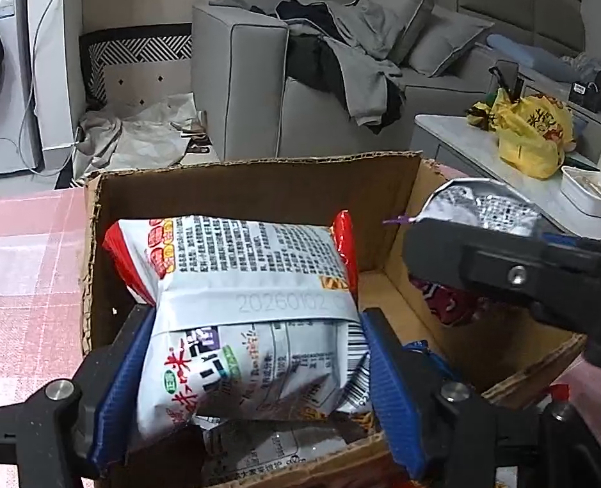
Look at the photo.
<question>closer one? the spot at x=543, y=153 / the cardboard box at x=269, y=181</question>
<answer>the cardboard box at x=269, y=181</answer>
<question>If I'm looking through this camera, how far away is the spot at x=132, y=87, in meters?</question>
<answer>about 2.362 meters</answer>
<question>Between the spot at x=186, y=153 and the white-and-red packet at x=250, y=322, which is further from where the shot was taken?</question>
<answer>the spot at x=186, y=153</answer>
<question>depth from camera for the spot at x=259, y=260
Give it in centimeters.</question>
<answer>about 11.7 centimeters</answer>
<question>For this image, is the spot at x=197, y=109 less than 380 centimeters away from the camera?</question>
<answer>yes</answer>
